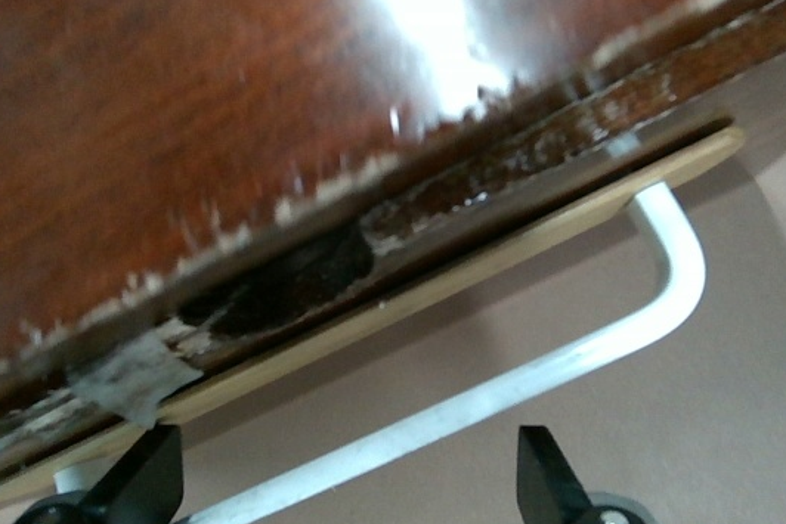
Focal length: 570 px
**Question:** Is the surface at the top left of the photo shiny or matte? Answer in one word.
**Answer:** Shiny

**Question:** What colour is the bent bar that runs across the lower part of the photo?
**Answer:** White

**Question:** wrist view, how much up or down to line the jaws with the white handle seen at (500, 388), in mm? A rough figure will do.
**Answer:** 33 mm up

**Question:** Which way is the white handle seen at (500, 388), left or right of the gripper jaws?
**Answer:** Right

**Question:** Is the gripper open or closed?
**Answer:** It is open

